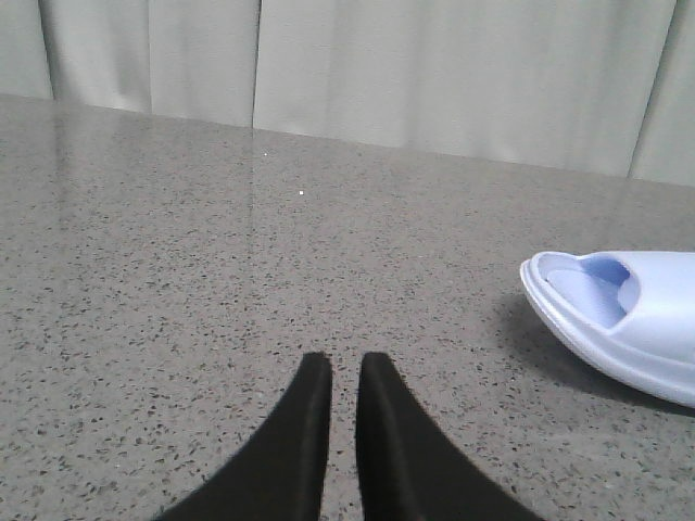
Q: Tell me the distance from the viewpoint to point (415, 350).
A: 26.9 cm.
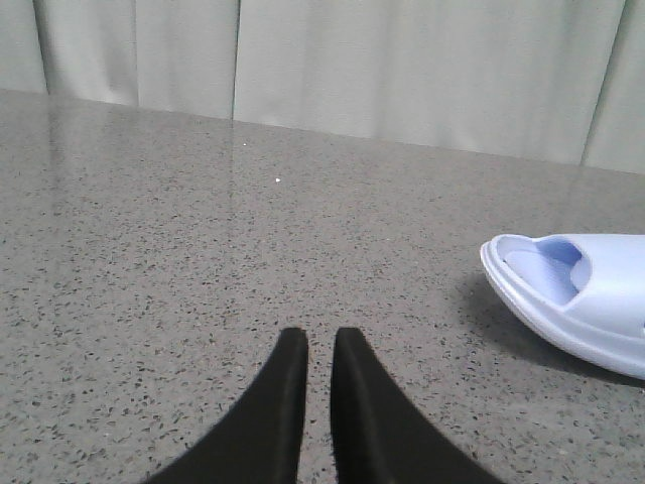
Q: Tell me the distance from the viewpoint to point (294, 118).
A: 61.8 cm.
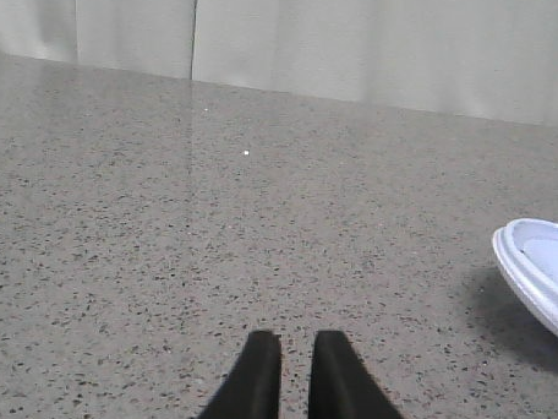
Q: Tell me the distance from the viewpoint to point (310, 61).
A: 60.8 cm.
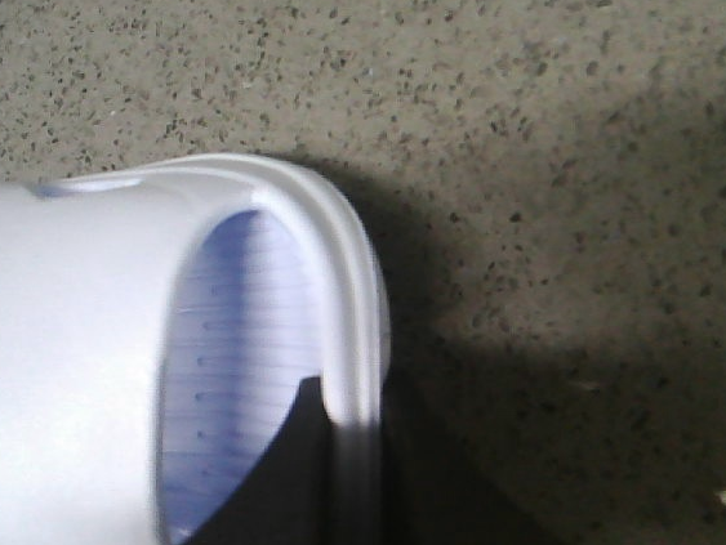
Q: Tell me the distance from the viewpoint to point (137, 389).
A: 12.3 cm.
